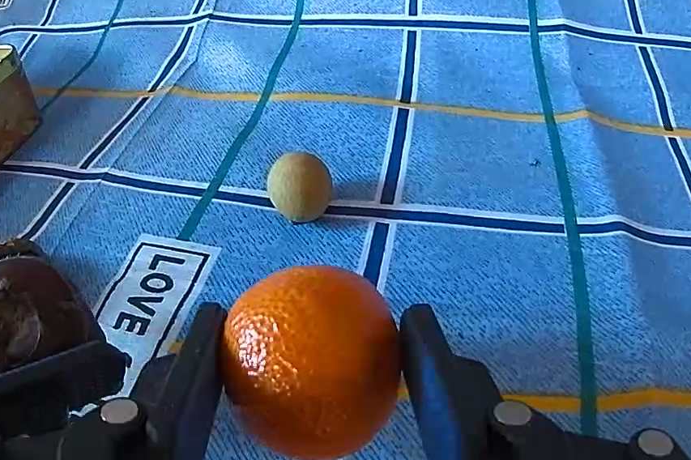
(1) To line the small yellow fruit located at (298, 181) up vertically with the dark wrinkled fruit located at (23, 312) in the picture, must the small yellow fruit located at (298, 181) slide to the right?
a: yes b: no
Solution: b
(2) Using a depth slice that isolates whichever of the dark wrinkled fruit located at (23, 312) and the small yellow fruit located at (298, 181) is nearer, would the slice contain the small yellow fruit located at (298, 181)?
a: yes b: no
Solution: b
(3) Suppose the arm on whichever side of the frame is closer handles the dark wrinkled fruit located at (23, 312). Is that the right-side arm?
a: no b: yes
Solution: a
